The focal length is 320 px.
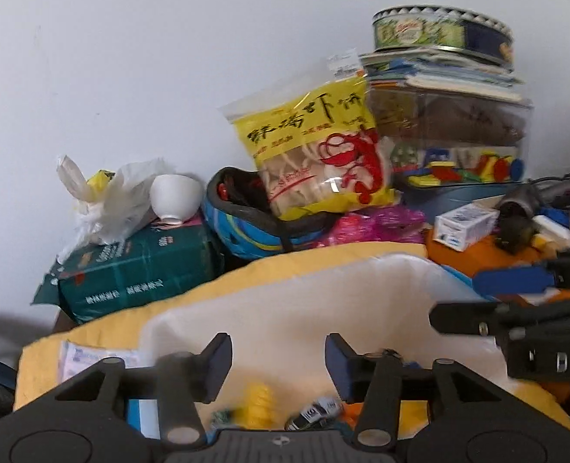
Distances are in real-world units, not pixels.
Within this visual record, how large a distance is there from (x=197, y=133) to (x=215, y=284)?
29.8cm

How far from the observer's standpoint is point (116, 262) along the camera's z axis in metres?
0.43

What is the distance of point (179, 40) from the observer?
47.5 centimetres

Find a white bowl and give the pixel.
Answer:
(176, 199)

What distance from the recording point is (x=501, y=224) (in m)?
0.37

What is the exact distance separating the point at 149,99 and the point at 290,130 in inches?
10.18

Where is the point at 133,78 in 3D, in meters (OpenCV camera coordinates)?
(-0.262, -0.278, 0.479)

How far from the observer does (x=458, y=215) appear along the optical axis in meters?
0.40

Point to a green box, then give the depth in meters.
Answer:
(135, 276), 0.443 meters

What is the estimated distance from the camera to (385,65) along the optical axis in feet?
1.47

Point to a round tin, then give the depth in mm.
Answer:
(438,31), 355 mm

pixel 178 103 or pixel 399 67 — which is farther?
pixel 178 103

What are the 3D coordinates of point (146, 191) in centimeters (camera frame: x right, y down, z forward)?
(-22.7, -7.1, 49.8)

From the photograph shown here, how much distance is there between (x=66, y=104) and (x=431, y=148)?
2.108 ft

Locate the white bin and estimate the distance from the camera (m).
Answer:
(278, 305), 0.272 m

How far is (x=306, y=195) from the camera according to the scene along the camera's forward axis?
0.51 m

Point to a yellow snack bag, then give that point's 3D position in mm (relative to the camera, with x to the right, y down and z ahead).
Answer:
[316, 154], at (51, -123, 506)

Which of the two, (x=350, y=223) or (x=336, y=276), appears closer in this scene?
(x=336, y=276)

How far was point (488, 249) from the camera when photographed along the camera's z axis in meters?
0.38

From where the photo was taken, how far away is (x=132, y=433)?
0.05 m

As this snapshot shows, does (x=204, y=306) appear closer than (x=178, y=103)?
Yes

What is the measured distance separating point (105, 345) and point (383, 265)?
0.34m

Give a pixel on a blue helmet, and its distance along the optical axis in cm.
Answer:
[243,228], 48.2 cm
